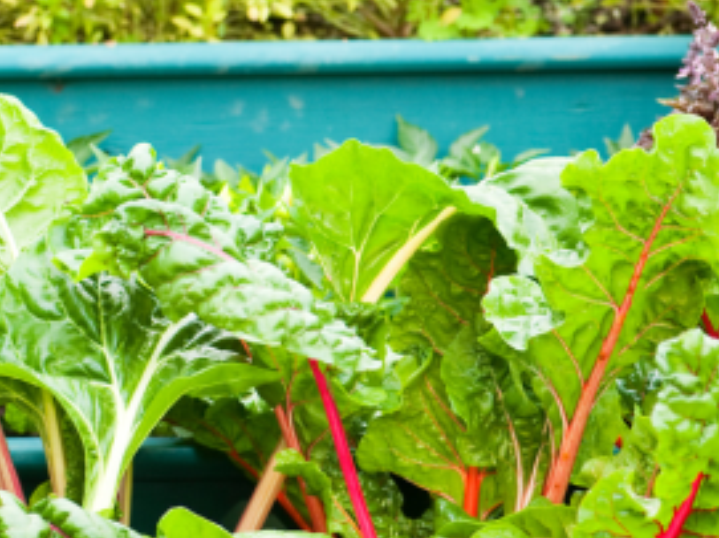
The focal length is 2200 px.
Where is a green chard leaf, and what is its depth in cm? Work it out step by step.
Pixel: (616, 284)
Edge pixels: (547, 494), (699, 120)
Apparent span = sqrt((699 - 547)^2 + (494 - 120)^2) = 404 px
True span: about 26.8 cm
Distance = focal length * true span / apparent span = 2200 * 26.8 / 404 = 145.9 cm
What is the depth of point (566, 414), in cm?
151.3
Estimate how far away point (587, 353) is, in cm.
149.1
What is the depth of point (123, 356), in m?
1.489
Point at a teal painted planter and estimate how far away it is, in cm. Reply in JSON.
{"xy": [274, 86], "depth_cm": 214.2}
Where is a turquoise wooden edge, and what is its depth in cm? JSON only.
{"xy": [176, 59], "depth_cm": 212.2}
